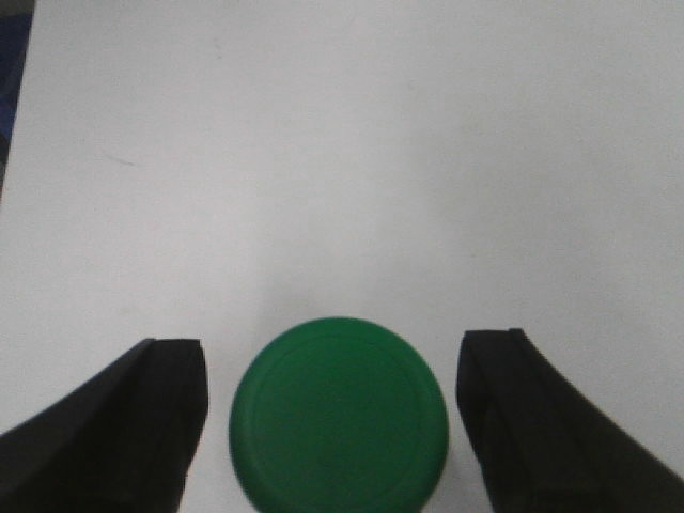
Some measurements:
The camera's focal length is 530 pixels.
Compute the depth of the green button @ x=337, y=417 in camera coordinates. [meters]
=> 0.102
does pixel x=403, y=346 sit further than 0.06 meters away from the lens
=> yep
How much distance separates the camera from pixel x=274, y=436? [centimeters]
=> 9.9
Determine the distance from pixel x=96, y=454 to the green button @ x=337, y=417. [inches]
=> 1.7
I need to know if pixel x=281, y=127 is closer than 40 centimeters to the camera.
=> yep
